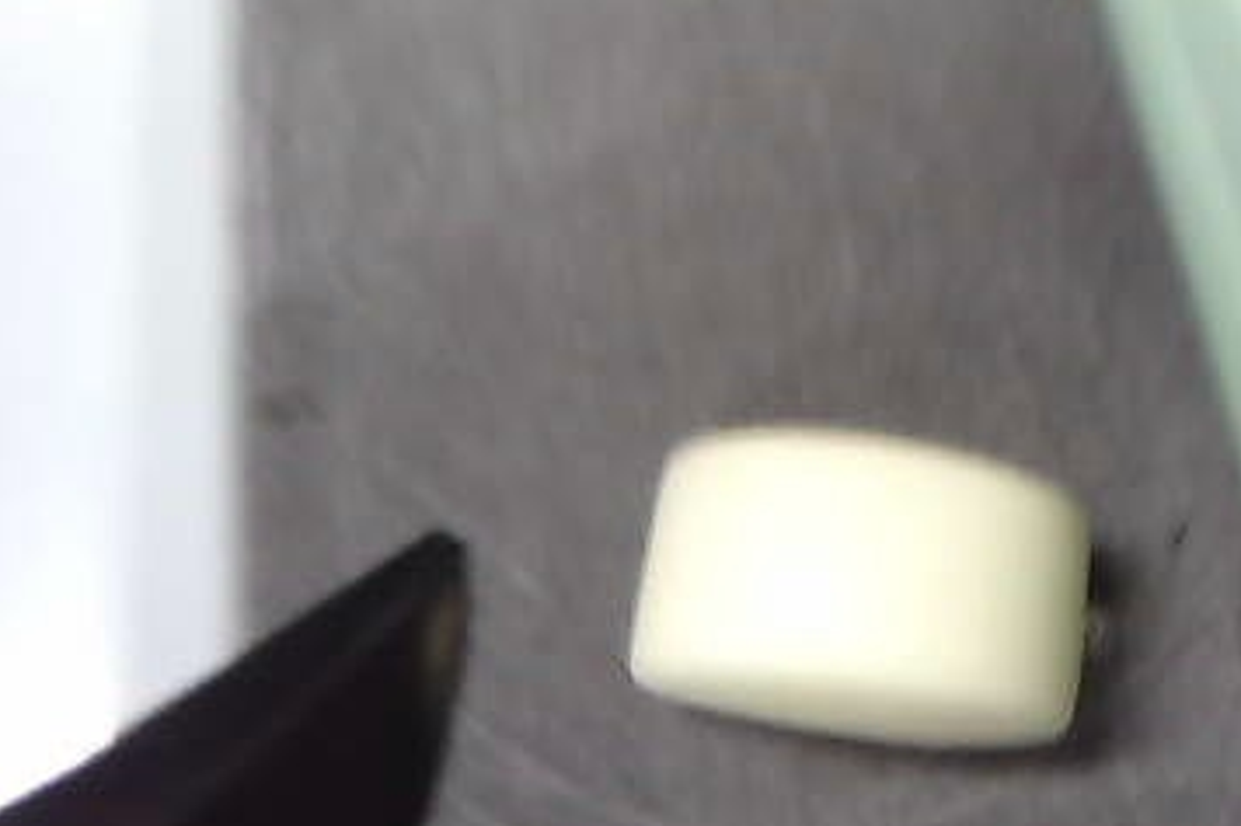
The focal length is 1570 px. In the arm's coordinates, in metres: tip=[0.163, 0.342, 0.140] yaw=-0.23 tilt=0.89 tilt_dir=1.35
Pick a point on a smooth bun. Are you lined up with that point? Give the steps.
Smooth bun: pixel (862, 590)
Spot straight below the gripper: (856, 818)
Gap right in the image ≈ 0.000 m
Gap up in the image ≈ 0.022 m
Image right, in the arm's axes = (cos(yaw), sin(yaw)) = (cos(-0.23), sin(-0.23)) = (0.974, -0.228)
Image up, in the arm's axes = (-sin(yaw), cos(yaw)) = (0.228, 0.974)
Move = gap right × image right + gap up × image up = 0.000 × (0.974, -0.228) + 0.022 × (0.228, 0.974) = (0.005, 0.021) m
New position = tip + move = (0.163, 0.342) + (0.005, 0.021) = (0.168, 0.363) m
Length of the move = √(0.005² + 0.021²) = 0.022 m
Lined up (within 0.02 m)? 0.022 ≥ 0.02, so no
